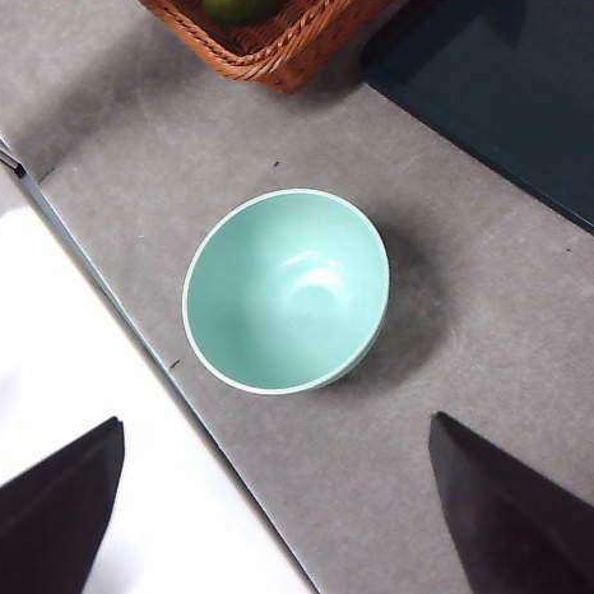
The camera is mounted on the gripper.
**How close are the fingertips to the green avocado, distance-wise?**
Measured from the fingertips, the green avocado is 0.409 m away.

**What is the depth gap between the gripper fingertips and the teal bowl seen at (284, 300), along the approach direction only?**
Projected onto the approach axis, the distance from the fingertips to the teal bowl comes to 0.240 m.

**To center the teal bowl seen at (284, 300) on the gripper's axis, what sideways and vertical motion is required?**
The alignment correction needed for the teal bowl seen at (284, 300) in the end effector's frame is 0.005 m right and 0.065 m down.

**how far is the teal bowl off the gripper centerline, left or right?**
Compared with the fingertips, the teal bowl sits off to the side by 0.005 m right.

